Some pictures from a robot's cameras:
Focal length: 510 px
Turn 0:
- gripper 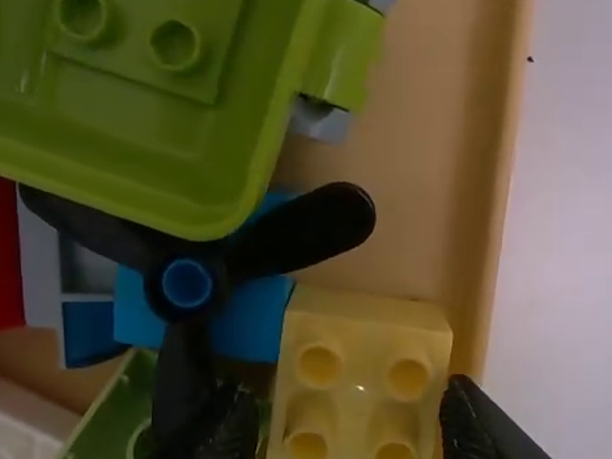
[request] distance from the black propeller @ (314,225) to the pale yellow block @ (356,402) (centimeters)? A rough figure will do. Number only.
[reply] 3
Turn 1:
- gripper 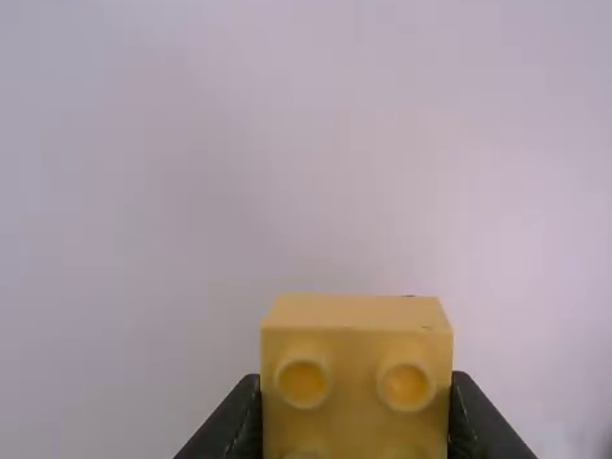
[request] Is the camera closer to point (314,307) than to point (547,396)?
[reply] Yes
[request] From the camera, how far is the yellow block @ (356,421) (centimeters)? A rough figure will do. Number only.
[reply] 9
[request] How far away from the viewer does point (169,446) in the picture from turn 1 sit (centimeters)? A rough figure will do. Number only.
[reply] 19
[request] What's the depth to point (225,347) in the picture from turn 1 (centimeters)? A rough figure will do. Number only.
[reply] 19
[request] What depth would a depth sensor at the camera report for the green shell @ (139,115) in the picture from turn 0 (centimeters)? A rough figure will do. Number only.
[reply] 9
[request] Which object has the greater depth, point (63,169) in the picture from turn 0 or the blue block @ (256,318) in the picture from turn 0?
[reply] blue block @ (256,318) in the picture from turn 0
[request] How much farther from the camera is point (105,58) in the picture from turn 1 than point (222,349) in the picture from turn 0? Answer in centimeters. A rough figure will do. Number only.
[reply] 11
